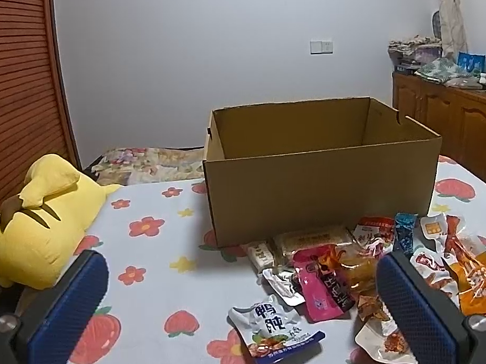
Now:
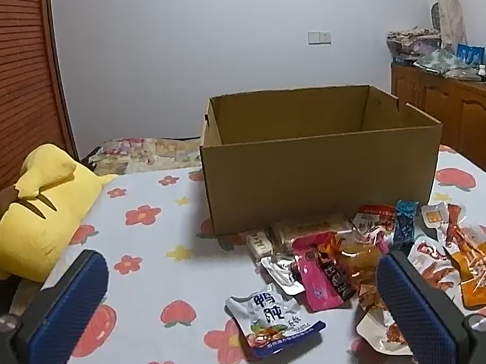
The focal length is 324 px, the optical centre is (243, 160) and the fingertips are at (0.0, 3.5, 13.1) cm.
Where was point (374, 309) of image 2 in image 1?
[372, 319]
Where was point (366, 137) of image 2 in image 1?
[367, 151]
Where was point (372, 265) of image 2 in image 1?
[372, 275]
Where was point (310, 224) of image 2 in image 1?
[311, 236]
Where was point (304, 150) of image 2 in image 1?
[306, 163]
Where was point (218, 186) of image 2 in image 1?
[221, 199]
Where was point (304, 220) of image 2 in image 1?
[305, 232]
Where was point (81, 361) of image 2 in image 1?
out of view
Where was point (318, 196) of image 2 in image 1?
[319, 208]
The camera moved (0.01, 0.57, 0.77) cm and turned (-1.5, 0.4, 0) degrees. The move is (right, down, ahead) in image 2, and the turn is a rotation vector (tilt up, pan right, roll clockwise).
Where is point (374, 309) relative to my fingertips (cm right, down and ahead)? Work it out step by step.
Same point in image 1: (372, 319)
Lens distortion: too large to triangulate
Depth ≈ 24.2 cm
Right of the camera ≈ 11.3 cm
Down from the camera ≈ 12.9 cm
From the fingertips = (right, down, depth) − fingertips = (11.3, 12.9, 24.2) − (0.0, 3.5, 13.1) = (11.3, 9.4, 11.1) cm
Between the fingers? no
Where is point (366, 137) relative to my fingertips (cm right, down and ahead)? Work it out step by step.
Same point in image 1: (367, 151)
Lens distortion: small
Corrected for the turn = (367, 151) rotated by (1.5, -0.4, 0) degrees = (365, 143)
Disparity in y = 143 − 137 = 6 px, too small to triangulate
Depth ≈ 35.1 cm
Right of the camera ≈ 14.1 cm
Down from the camera ≈ -2.6 cm
From the fingertips = (right, down, depth) − fingertips = (14.1, -2.6, 35.1) − (0.0, 3.5, 13.1) = (14.1, -6.1, 22.0) cm
Between the fingers? no
